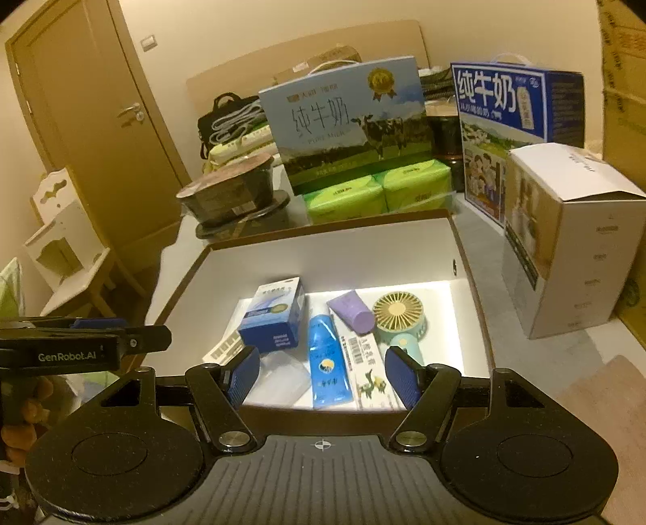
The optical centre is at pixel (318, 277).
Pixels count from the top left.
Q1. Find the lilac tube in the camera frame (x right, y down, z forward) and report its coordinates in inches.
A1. [1.3, 1.2, 14.6]

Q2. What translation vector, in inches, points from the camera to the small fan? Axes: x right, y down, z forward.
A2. [3.5, 1.5, 13.5]

